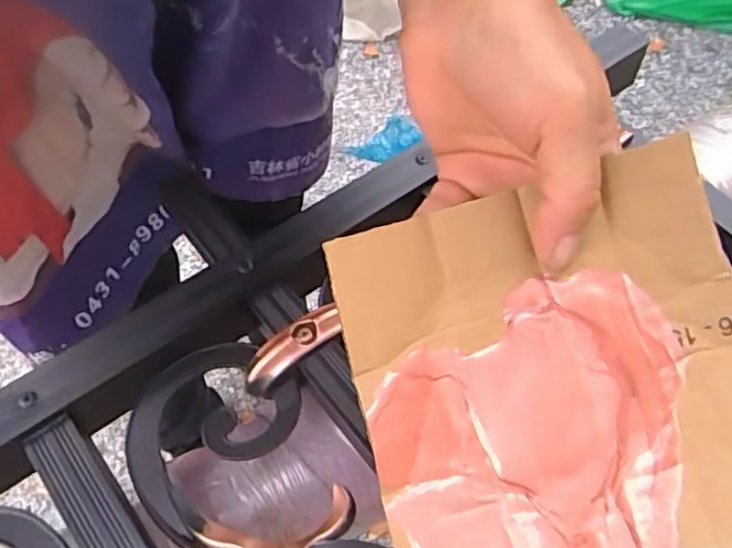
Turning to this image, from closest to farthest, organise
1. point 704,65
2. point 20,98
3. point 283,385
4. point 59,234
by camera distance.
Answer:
point 283,385 < point 20,98 < point 59,234 < point 704,65

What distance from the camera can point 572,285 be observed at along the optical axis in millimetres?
249

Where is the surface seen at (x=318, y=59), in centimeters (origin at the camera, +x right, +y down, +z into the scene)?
(-3.6, -16.7, 51.5)

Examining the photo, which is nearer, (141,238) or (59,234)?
(59,234)

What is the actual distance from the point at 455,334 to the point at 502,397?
3.1 centimetres

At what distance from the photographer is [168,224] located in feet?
1.85

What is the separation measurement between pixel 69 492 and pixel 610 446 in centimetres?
25.8

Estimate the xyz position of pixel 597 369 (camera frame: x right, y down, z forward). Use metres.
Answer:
(0.092, 0.038, 0.245)

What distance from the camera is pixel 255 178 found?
589mm

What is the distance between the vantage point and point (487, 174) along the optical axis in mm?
271

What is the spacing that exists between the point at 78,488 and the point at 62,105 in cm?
25.1

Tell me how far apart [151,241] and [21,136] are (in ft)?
0.48

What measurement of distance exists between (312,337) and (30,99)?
23.2 centimetres

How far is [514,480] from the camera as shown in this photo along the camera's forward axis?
239 millimetres

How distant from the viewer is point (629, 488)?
0.23m

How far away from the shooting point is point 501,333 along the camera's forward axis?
0.25m

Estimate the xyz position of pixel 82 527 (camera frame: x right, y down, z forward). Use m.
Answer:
(-0.136, 0.122, 0.309)

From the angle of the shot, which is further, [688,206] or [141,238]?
[141,238]

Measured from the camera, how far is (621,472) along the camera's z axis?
0.24m

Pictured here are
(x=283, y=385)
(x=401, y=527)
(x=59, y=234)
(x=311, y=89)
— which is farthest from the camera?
(x=311, y=89)

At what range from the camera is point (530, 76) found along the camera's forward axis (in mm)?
215

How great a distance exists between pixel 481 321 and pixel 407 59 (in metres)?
0.11

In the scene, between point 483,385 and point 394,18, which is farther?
point 394,18
